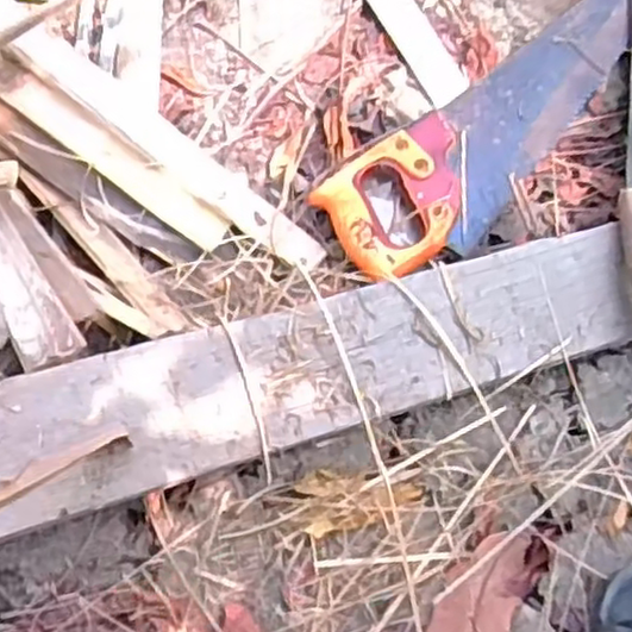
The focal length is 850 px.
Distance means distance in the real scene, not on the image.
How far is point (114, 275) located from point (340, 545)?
282 millimetres

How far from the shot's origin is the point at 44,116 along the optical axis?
0.731m

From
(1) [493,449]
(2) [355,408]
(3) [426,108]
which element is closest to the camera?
(2) [355,408]

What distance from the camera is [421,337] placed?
0.655 meters

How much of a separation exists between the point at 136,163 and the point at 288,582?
37.2 cm

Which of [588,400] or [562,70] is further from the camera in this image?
[562,70]

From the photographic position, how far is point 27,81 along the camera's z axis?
728mm

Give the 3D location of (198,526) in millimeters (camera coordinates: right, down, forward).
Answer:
(-93, 166, 681)

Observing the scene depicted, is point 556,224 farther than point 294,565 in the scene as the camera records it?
Yes

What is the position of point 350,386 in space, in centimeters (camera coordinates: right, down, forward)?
(2.6, 5.2, 63.3)

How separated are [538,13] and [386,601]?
59.3 cm

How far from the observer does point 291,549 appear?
2.226 ft

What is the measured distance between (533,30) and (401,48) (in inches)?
5.46

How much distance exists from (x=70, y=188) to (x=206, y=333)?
198 mm

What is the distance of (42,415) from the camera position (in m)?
0.598

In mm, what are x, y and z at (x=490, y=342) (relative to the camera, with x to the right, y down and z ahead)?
(137, 20, 665)

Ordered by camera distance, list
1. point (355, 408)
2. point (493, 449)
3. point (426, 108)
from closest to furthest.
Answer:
1. point (355, 408)
2. point (493, 449)
3. point (426, 108)

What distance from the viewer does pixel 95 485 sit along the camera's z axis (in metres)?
0.591

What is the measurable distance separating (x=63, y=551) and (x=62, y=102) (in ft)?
1.230

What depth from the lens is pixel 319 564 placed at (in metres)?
0.674

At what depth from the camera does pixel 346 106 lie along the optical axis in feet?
2.671

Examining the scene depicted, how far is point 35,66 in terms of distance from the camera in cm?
72.7
